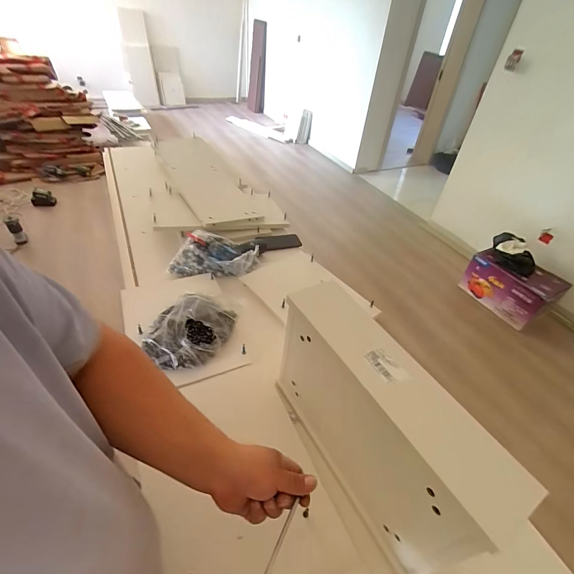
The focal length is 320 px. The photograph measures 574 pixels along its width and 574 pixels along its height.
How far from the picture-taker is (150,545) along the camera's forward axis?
0.360 metres

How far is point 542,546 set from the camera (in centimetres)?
59.2

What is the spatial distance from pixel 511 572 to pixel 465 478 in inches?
15.94

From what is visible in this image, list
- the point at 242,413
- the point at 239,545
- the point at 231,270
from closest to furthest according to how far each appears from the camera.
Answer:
the point at 239,545 < the point at 242,413 < the point at 231,270

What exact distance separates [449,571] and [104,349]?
715 mm

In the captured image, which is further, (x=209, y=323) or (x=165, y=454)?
(x=209, y=323)

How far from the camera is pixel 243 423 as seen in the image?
2.297 feet

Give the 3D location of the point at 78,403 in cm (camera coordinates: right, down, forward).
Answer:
(-21.3, 11.9, 32.9)

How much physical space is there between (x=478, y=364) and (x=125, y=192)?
2554 millimetres

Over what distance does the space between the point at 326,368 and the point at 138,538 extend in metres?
0.399

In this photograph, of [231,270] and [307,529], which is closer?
[307,529]

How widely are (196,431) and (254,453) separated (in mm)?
88

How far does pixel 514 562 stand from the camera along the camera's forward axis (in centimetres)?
58.2

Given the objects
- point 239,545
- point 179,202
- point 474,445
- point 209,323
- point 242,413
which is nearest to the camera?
point 474,445

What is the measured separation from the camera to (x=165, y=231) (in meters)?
1.218

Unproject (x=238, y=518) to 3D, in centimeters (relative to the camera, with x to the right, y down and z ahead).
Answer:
(-8.3, 39.3, 54.5)

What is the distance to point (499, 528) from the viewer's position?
0.337m

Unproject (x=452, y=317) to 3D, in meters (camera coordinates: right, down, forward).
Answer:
(1.254, 0.228, 2.434)

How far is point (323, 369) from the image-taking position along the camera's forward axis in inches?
25.61

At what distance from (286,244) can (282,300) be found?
39.2cm

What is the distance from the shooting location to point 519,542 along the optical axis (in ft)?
1.971

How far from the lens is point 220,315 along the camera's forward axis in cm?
84.4

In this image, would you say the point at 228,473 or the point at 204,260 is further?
the point at 204,260
